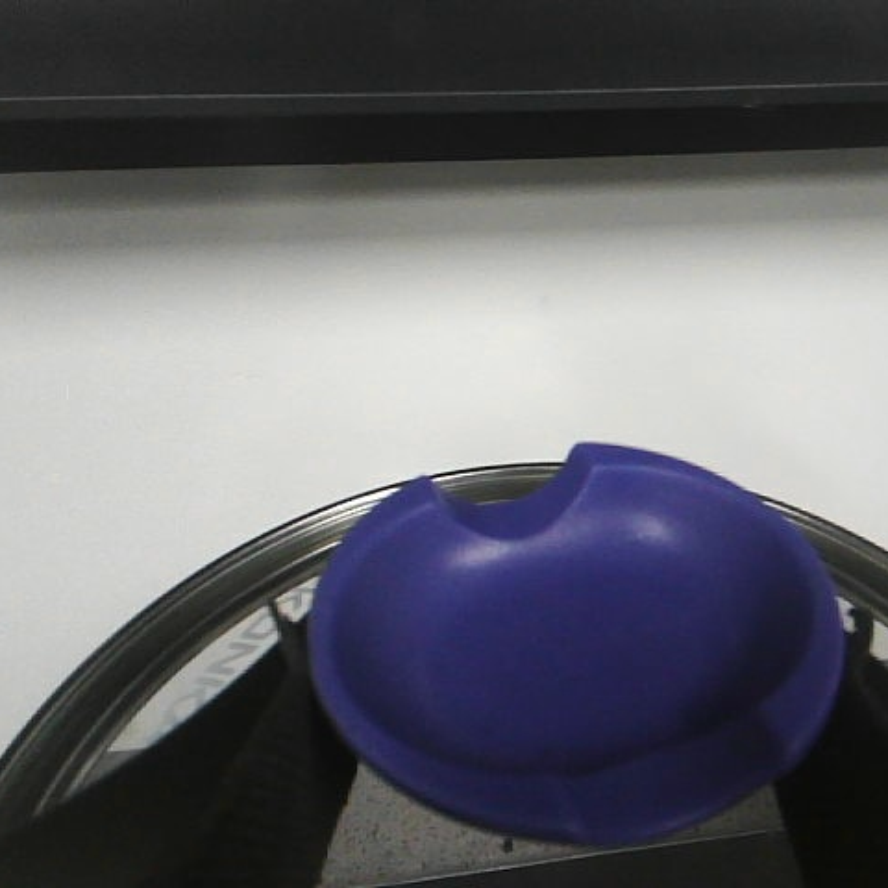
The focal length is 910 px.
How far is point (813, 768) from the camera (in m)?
0.11
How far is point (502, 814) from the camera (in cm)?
8.6
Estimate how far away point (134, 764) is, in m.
0.07
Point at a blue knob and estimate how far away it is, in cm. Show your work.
Location: (592, 657)
Endpoints: (324, 702), (833, 595)
Size in pixels = sqrt((833 - 324)^2 + (702 - 595)^2) = 520 px
True size ≈ 5.6 cm
Distance = focal length * true size / size in pixels = 910 * 5.6 / 520 = 9.8 cm
